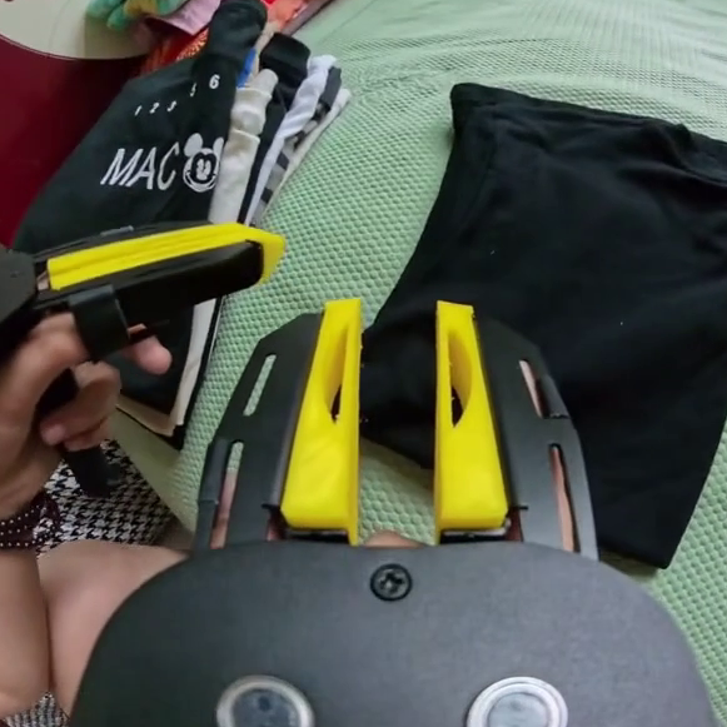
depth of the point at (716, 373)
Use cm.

Roughly 14.5 centimeters from the viewpoint.

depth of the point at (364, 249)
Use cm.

Depth: 26.1 centimeters.

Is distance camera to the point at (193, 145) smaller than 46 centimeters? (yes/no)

Yes.

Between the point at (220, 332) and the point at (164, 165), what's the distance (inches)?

Somewhere around 6.1 inches.

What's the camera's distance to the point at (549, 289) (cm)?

The point at (549, 289) sits about 19.4 centimeters away.

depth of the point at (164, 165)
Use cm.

About 23.6 centimeters.

